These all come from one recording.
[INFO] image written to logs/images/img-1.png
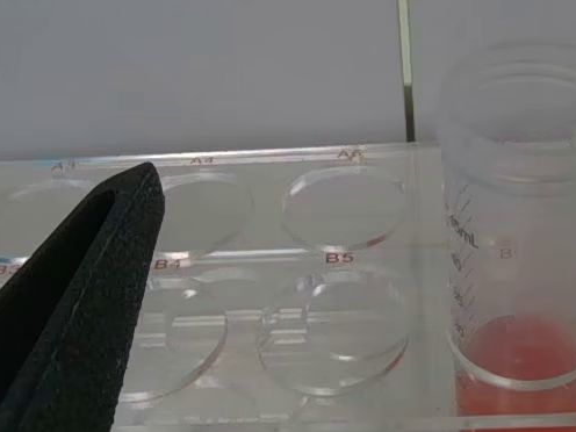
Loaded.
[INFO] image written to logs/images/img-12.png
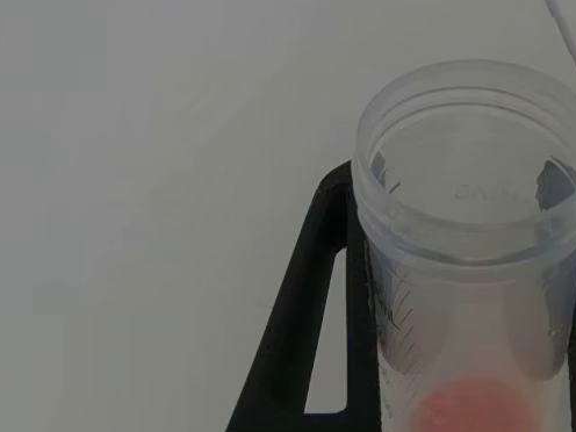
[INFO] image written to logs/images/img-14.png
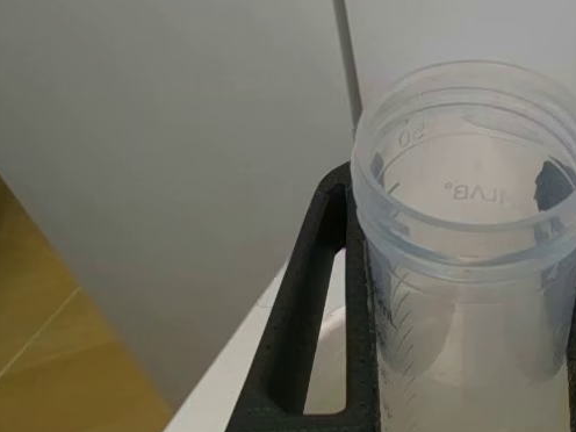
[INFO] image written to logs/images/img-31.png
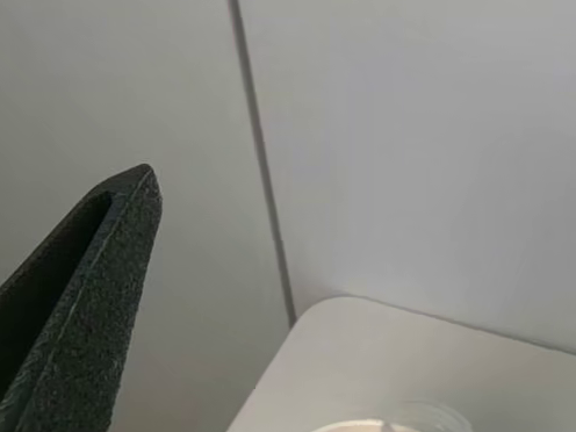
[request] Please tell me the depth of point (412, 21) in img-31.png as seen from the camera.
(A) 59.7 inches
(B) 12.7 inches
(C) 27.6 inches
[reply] (B)
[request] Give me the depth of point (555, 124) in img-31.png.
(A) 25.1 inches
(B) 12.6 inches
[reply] (B)
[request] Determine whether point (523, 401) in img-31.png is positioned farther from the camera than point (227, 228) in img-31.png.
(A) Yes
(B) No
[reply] (B)
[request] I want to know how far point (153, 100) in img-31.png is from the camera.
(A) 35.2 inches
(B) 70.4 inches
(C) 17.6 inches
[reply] (C)
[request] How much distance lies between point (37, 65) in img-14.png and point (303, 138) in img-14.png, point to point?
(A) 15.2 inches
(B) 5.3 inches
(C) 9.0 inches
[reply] (C)
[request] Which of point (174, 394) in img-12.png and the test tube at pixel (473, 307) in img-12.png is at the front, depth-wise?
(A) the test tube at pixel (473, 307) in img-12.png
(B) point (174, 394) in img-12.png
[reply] (A)
